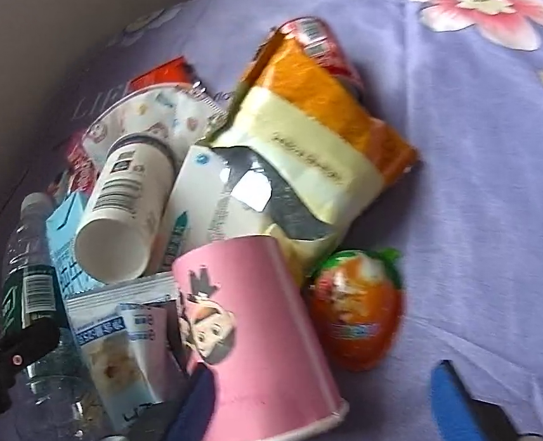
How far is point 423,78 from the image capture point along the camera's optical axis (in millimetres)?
274

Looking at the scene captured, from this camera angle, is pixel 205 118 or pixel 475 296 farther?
pixel 205 118

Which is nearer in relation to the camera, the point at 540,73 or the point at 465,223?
the point at 465,223

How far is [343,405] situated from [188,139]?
0.209 meters

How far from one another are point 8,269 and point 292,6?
1.242 ft

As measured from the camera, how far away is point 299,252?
0.687 ft

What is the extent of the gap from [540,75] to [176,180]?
28.9cm

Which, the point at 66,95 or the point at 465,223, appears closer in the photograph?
the point at 465,223

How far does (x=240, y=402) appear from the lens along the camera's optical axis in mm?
135

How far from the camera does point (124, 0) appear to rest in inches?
23.50

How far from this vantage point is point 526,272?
18.5 cm

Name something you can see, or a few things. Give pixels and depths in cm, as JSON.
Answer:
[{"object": "fallen pink cup", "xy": [254, 344], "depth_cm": 14.2}]

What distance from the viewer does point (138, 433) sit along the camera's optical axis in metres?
0.078

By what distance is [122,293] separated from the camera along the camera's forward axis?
19.5 cm

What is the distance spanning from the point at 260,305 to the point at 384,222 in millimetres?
113

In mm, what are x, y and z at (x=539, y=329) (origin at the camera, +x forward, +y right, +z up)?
(167, 143, -55)

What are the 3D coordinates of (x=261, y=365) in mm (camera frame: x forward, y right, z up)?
(139, -5, -54)

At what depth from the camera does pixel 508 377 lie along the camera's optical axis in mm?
161
